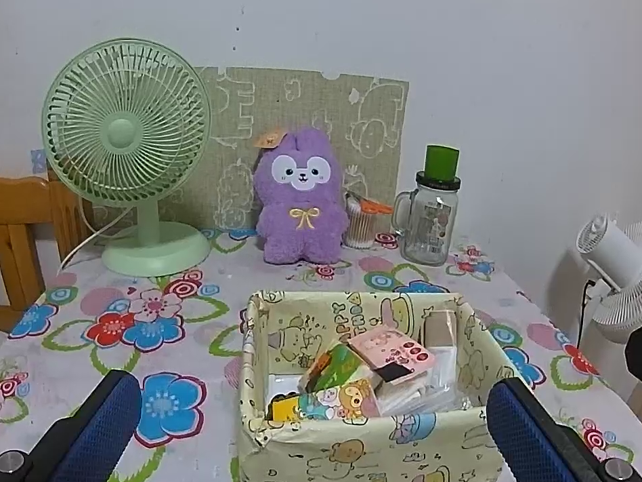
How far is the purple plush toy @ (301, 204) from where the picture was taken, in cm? 60.5 cm.
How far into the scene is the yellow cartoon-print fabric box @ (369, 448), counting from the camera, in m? It's about 0.224 m away.
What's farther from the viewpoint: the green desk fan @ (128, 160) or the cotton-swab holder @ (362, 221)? I think the cotton-swab holder.
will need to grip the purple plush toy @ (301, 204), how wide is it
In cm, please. The purple plush toy @ (301, 204): about 13.3 cm.
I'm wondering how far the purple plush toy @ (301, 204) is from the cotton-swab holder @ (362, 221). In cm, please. They're about 11.8 cm apart.
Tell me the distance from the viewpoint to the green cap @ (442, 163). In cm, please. Maybe 59.3 cm.
